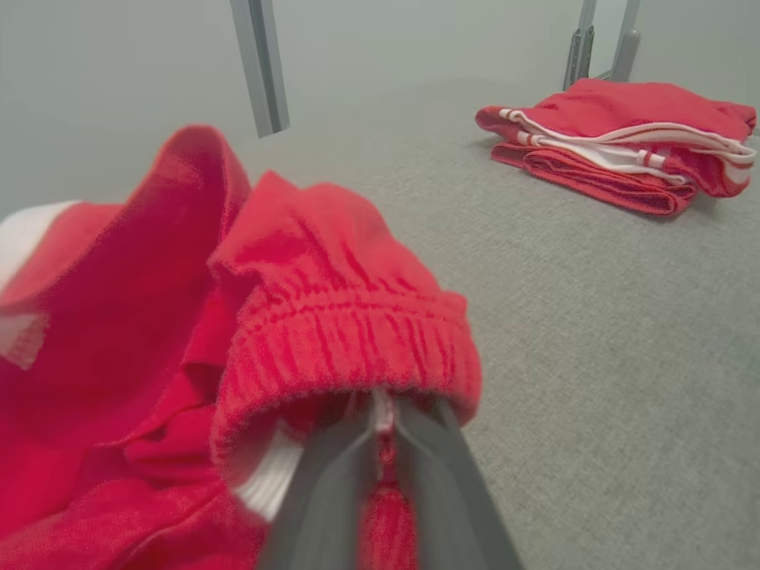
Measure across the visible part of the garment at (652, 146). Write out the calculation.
True size ≈ 15.4 cm
Endpoints: (506, 107), (749, 173)
Size in pixels = sqrt((749 - 506)^2 + (173 - 107)^2) = 252 px
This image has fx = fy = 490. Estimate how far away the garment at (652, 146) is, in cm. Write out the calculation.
Depth = focal length * true size / size in pixels = 490 * 15.4 / 252 = 29.9 cm
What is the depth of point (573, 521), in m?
0.16
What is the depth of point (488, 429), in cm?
18.0
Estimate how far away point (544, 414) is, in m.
0.18
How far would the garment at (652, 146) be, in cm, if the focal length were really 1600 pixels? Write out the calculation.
Depth = focal length * true size / size in pixels = 1600 * 15.4 / 252 = 97.8 cm
